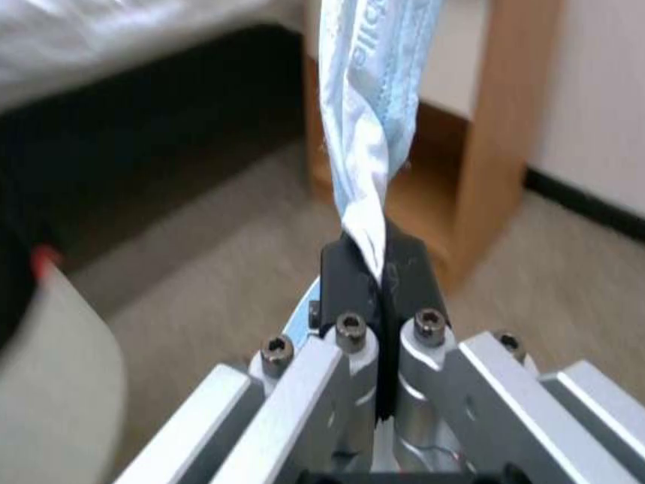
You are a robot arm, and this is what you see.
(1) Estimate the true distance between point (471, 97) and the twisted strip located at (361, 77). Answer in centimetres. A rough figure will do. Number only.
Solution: 48
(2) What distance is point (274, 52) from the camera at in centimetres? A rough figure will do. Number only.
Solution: 79
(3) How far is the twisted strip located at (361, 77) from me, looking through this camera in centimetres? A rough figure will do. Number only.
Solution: 12
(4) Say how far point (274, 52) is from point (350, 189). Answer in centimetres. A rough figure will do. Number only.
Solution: 73
